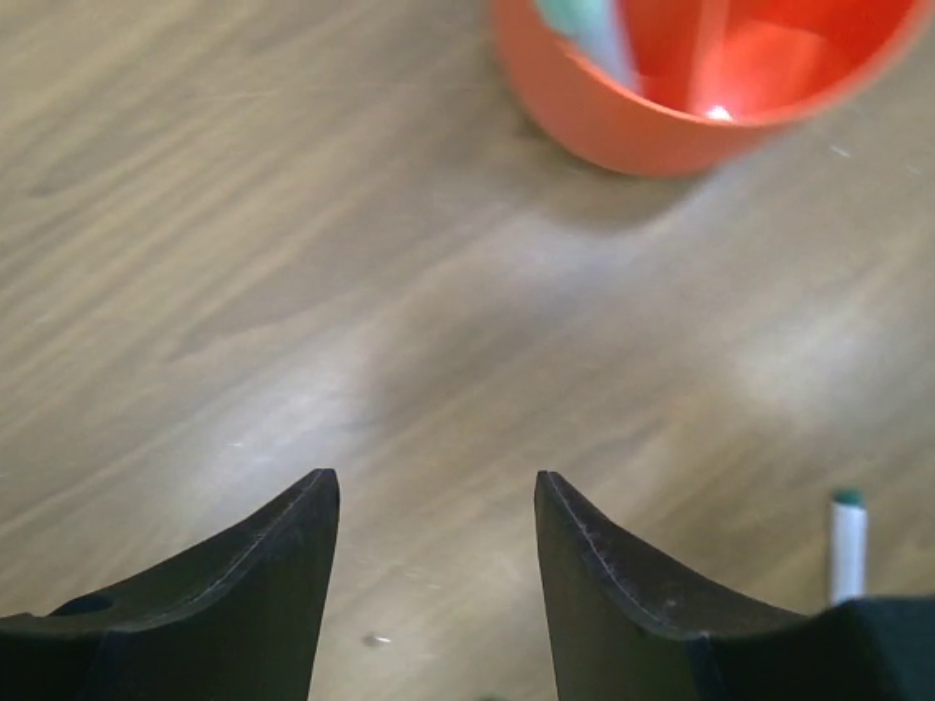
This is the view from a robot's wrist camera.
> What is the lateral distance, with direction, from the gripper tips to the orange tub at pixel 764,65 in m? No need to be exact.
Right: 0.14 m
> Estimate how far from the lens the orange tub at pixel 764,65 is. I need it in m. No need to be exact.
0.28 m
